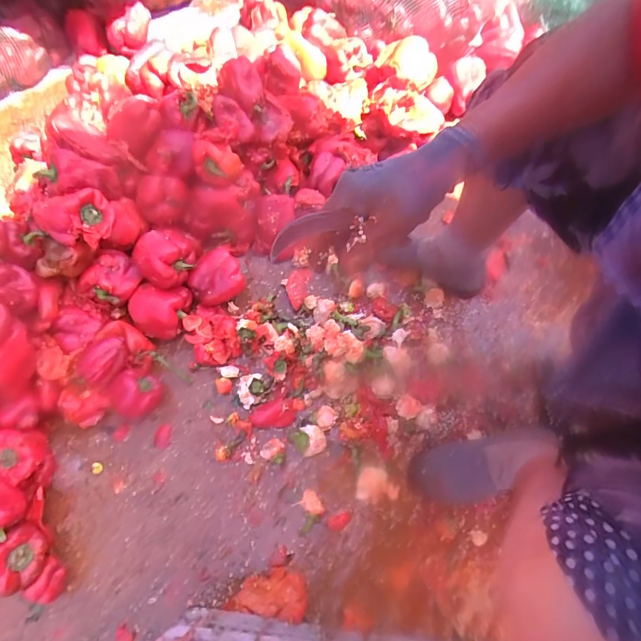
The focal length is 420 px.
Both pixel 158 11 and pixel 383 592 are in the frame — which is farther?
pixel 158 11

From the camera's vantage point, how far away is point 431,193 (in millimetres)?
343

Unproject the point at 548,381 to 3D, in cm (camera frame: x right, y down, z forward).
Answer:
(40.5, 10.8, 74.1)

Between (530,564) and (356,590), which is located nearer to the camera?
(530,564)

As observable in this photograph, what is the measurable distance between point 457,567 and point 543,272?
1.855 feet

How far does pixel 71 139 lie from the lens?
2.224 feet

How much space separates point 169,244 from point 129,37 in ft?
2.445

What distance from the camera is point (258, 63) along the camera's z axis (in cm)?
82.1

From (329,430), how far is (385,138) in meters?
0.629

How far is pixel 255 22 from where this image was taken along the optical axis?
108.7 centimetres

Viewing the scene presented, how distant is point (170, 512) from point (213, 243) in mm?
507

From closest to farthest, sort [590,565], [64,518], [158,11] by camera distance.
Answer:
[590,565] → [64,518] → [158,11]

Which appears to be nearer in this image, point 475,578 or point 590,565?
point 590,565

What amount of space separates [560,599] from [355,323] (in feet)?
1.829

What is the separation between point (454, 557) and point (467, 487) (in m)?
0.112

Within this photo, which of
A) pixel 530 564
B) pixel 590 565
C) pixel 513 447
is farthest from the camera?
pixel 513 447

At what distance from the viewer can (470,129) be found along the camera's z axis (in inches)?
12.94

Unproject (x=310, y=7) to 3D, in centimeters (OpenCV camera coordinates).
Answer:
(-2.5, -75.0, 99.6)

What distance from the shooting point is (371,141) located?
0.918 m

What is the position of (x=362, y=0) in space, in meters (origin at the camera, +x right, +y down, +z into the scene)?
(0.097, -0.738, 0.960)

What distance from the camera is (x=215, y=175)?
0.715 m

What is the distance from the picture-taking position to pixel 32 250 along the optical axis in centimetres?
66.7

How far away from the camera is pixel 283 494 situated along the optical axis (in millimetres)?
679
